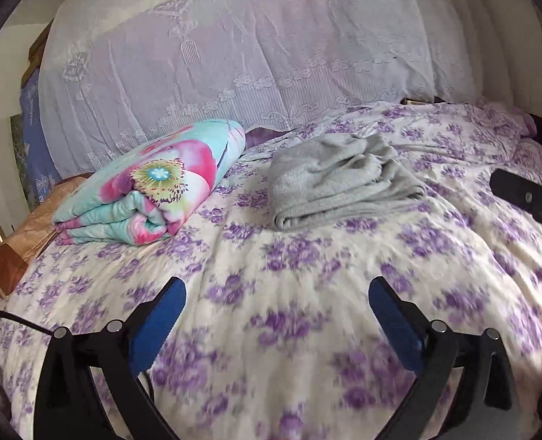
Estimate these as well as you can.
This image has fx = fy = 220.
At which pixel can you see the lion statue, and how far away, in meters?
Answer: Not in view
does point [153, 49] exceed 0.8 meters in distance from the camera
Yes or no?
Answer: No
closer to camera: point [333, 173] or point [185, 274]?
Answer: Point [185, 274]
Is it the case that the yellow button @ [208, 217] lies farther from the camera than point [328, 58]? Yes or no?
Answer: No yellow button in view
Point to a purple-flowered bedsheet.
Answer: [297, 306]
